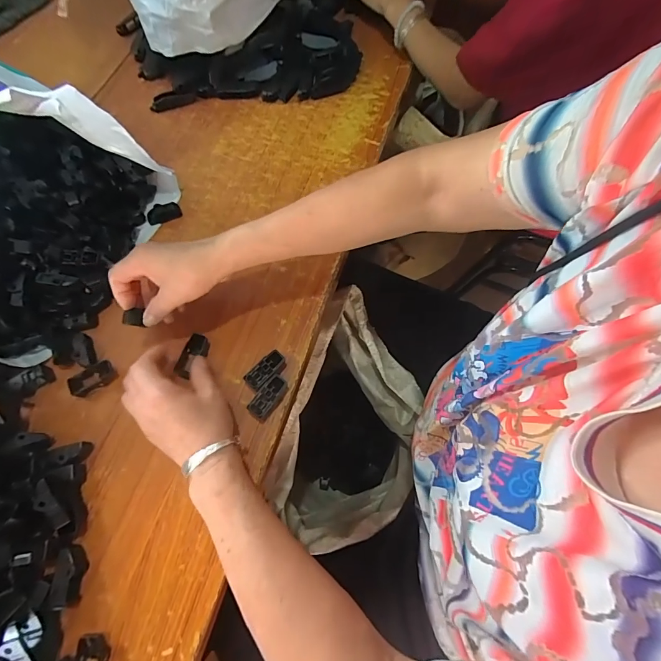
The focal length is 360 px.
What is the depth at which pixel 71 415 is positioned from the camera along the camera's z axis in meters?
0.42

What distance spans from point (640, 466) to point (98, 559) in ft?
1.50

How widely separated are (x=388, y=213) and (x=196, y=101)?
18.20 inches

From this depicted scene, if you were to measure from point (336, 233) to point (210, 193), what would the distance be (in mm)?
266

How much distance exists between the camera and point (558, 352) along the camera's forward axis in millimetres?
235

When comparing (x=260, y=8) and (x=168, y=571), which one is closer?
(x=168, y=571)

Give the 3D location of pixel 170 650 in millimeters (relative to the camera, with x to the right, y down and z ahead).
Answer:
(-147, 294, 333)

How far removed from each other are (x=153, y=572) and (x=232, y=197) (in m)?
0.47

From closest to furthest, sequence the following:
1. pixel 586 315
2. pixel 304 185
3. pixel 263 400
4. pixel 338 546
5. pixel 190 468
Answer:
pixel 586 315 → pixel 190 468 → pixel 263 400 → pixel 338 546 → pixel 304 185

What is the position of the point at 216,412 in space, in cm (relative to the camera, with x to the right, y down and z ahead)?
(-11.2, 8.1, 35.6)

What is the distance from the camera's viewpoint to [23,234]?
1.475 feet

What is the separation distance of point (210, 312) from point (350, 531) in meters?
0.35

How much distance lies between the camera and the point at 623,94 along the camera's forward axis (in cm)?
20.5

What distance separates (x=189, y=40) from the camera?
53.6 cm

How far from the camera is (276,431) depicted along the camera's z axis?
1.340 feet

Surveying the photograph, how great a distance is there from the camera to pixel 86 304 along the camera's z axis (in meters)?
0.45

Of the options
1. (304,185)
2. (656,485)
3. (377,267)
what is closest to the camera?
(656,485)

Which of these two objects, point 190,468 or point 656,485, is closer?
point 656,485

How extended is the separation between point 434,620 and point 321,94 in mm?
757

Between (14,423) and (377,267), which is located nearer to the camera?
(14,423)

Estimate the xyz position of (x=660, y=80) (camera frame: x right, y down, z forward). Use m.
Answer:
(0.170, -0.128, 0.186)

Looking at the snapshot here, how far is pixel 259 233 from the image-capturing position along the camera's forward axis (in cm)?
36.8

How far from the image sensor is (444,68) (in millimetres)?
572
